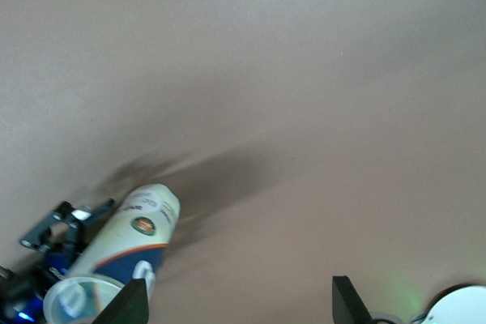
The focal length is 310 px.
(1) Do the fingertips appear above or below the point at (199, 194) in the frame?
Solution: below
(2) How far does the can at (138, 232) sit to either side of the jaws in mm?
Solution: left: 119
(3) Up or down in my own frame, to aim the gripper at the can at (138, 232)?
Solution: down
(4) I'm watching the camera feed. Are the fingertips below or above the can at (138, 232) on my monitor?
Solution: below
